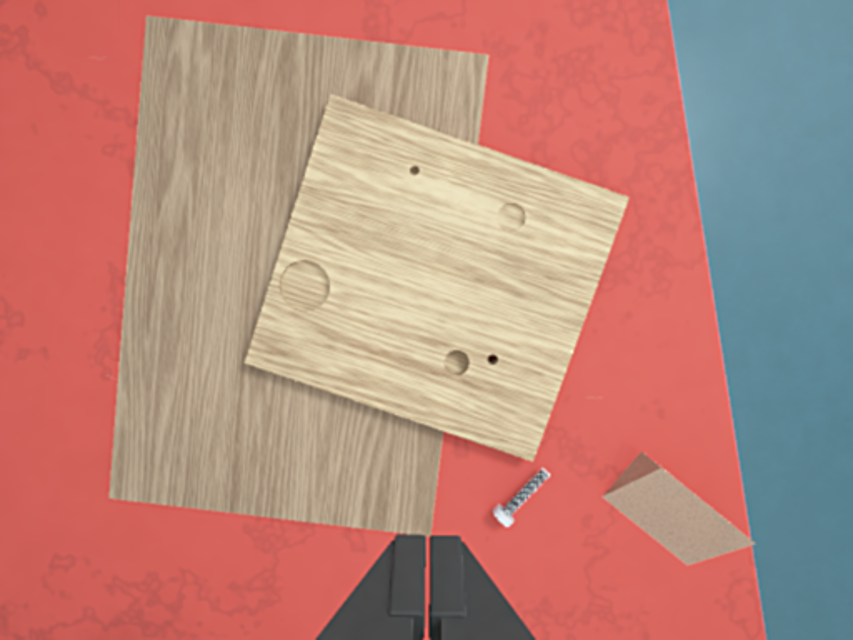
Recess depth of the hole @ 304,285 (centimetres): 0.6 centimetres
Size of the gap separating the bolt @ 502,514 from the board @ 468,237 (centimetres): 1.0 centimetres
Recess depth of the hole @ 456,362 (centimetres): 1.0 centimetres
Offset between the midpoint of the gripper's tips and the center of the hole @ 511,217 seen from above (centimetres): 11.4 centimetres
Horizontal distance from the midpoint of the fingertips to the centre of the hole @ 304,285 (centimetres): 10.2 centimetres
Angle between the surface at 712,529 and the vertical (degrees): 50 degrees
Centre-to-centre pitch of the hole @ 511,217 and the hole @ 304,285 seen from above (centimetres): 14.4 centimetres
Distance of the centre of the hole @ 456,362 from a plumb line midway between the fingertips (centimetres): 1.7 centimetres
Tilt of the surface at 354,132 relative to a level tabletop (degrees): 0 degrees
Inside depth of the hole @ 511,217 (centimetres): 0.3 centimetres
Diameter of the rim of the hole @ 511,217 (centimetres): 1.9 centimetres
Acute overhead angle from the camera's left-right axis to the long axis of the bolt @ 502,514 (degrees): 47 degrees
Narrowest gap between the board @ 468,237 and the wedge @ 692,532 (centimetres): 6.0 centimetres
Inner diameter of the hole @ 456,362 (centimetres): 1.7 centimetres
